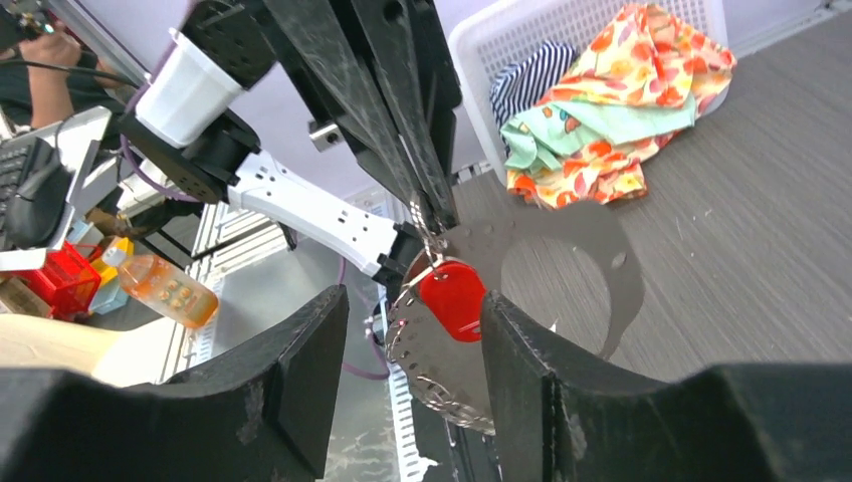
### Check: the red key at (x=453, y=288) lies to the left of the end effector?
no

